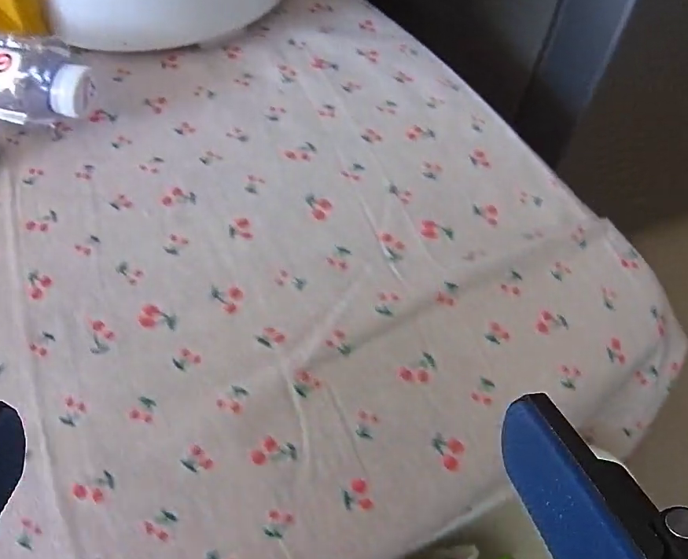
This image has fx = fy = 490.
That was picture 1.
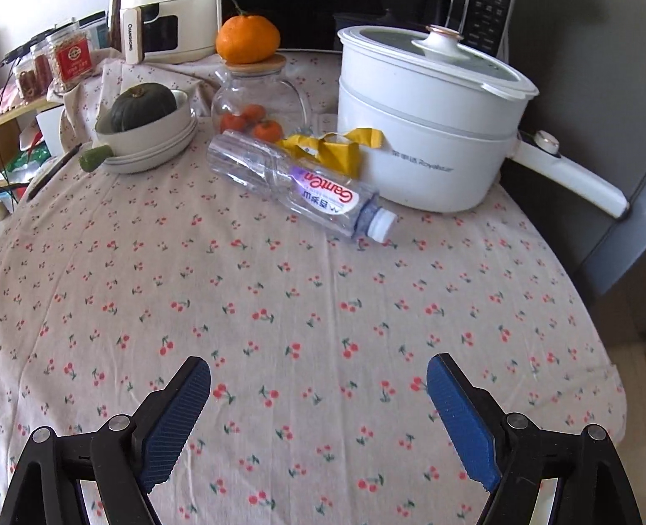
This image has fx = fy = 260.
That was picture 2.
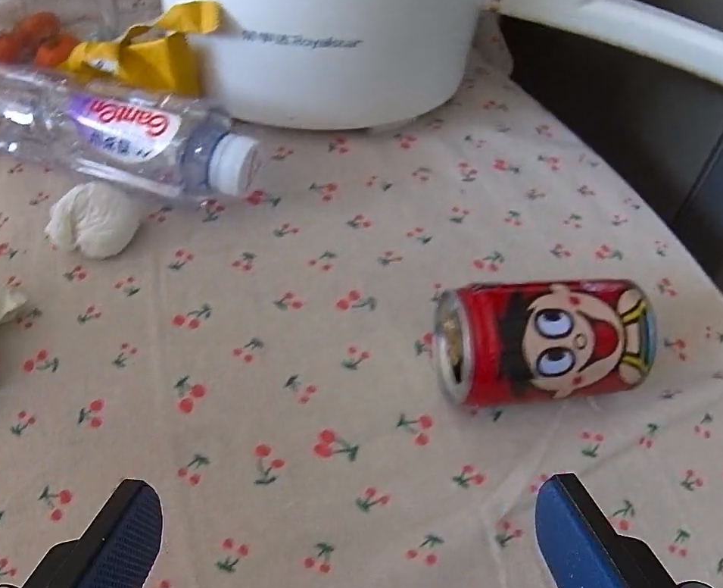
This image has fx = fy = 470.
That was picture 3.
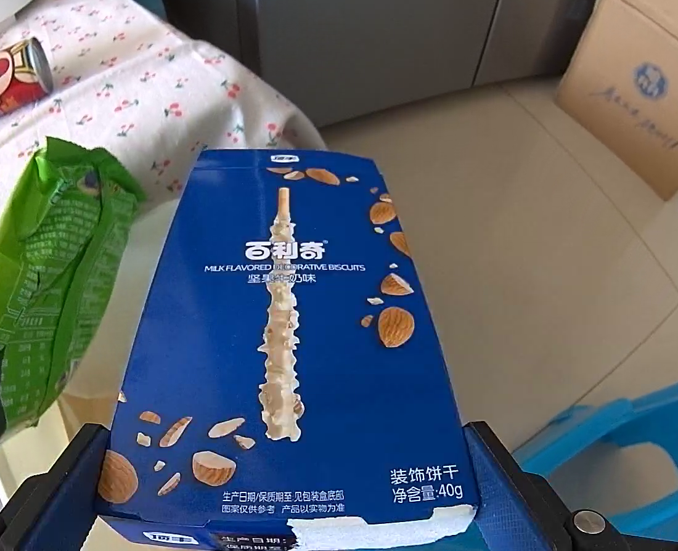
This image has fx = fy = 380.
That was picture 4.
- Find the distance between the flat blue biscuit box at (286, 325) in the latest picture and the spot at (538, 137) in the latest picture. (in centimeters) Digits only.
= 77.6
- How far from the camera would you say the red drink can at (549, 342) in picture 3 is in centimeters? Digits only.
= 19.4
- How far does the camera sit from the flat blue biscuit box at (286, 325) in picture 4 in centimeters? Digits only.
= 13.1
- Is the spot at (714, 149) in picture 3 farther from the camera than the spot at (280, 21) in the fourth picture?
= no
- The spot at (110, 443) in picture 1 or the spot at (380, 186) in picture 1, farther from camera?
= spot at (380, 186) in picture 1
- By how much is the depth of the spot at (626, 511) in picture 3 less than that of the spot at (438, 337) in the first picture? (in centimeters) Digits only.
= 7.0
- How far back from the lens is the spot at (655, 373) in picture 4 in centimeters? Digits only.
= 52.6
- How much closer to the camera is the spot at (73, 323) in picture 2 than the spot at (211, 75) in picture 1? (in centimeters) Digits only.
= 13.1
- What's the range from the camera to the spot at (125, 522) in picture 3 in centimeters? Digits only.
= 8.8
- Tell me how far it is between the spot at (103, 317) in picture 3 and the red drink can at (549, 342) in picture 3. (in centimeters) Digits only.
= 20.3
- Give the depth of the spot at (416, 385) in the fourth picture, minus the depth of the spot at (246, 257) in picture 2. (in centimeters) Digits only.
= -16.3
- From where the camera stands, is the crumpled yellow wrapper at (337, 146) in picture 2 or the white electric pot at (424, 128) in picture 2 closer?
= white electric pot
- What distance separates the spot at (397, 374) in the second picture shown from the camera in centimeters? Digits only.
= 21.8
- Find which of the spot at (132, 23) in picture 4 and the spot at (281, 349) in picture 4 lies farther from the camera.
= spot at (132, 23) in picture 4
